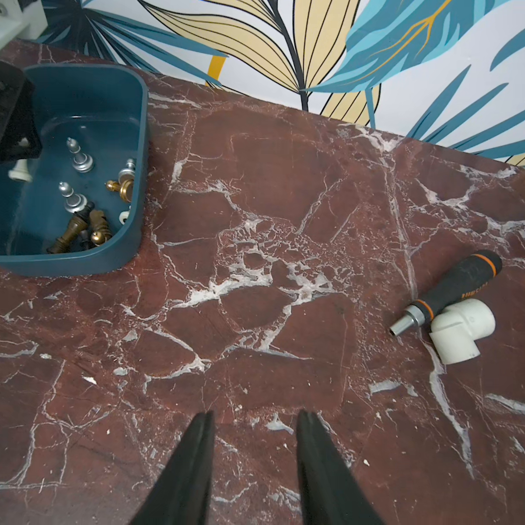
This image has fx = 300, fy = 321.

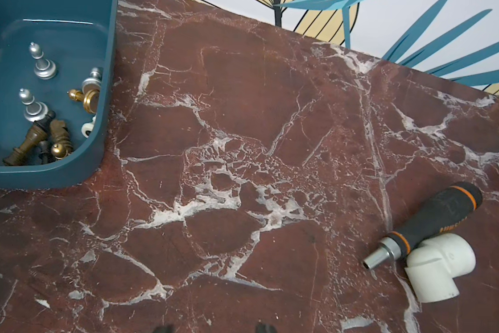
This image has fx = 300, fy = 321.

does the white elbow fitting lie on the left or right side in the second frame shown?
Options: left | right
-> right
